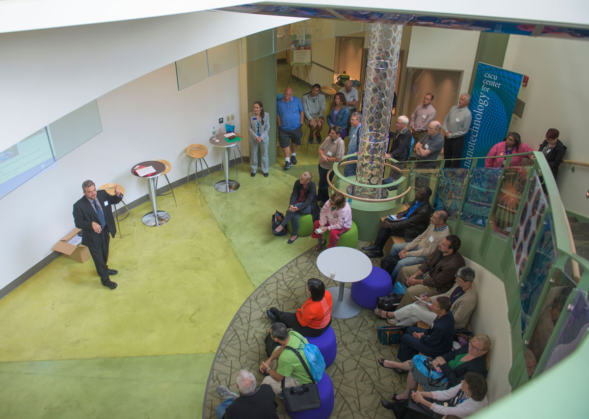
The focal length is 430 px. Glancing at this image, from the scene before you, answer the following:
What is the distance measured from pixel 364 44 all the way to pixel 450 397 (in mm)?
9986

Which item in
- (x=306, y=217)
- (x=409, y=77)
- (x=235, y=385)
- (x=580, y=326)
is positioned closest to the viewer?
(x=580, y=326)

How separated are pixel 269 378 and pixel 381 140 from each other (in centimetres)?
424

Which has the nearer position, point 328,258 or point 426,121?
point 328,258

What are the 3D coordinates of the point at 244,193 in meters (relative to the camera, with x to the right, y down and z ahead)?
(-1.05, -0.34, 8.95)

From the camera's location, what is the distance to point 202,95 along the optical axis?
880 centimetres

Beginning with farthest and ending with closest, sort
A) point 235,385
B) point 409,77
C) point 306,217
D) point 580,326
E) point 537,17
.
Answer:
point 409,77
point 306,217
point 235,385
point 537,17
point 580,326

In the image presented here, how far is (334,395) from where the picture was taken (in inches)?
187

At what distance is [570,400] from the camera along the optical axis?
1358 millimetres

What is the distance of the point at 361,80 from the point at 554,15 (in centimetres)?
851

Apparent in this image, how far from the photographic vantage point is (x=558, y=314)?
2.66m

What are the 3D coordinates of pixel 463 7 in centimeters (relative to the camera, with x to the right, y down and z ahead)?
(166, -199, 418)

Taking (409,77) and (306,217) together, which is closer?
(306,217)

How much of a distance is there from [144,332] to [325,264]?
2.55m

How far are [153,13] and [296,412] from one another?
3.86 meters

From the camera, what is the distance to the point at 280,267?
6.83 meters

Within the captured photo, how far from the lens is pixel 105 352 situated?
5.32 meters

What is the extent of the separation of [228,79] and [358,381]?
6792 millimetres

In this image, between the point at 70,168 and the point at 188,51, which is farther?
the point at 70,168

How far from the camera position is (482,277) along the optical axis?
16.3 ft

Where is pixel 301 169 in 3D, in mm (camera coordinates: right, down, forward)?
(167, -945, 9984)

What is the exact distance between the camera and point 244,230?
306 inches

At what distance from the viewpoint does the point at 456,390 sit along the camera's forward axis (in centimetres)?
406
